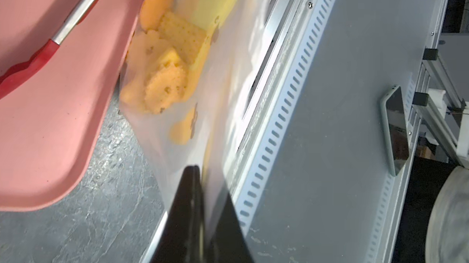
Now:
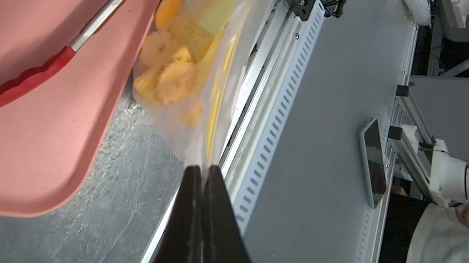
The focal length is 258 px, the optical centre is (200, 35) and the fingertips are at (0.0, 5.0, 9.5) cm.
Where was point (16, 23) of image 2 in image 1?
out of view
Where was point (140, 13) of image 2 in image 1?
out of view
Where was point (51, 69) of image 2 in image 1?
[34, 65]
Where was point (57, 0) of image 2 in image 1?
out of view
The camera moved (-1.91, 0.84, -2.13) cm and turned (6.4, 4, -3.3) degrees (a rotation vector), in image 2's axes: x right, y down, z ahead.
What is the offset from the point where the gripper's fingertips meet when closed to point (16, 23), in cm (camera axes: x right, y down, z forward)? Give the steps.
Same point in image 1: out of view, so can't triangulate
Depth by eye ≈ 19.5 cm
Right of the camera = (x - centre x) × depth / focal length = (16 - 200) × 19.5 / 258 = -13.9 cm
Down from the camera = (y - centre y) × depth / focal length = (23 - 35) × 19.5 / 258 = -0.9 cm
From the fingertips = (right, down, depth) - fingertips = (-13.9, -0.9, 19.5) - (0.0, 5.0, 9.5) = (-13.9, -5.9, 10.0) cm
If I closed now, would that point be between the fingertips? no
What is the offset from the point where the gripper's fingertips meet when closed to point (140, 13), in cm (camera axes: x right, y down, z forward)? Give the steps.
Same point in image 1: out of view, so can't triangulate
Depth by eye ≈ 25.6 cm
Right of the camera = (x - centre x) × depth / focal length = (140 - 200) × 25.6 / 258 = -6.0 cm
Down from the camera = (y - centre y) × depth / focal length = (13 - 35) × 25.6 / 258 = -2.2 cm
From the fingertips = (right, down, depth) - fingertips = (-6.0, -2.2, 25.6) - (0.0, 5.0, 9.5) = (-6.0, -7.2, 16.1) cm
If I closed now, would that point be between the fingertips? no
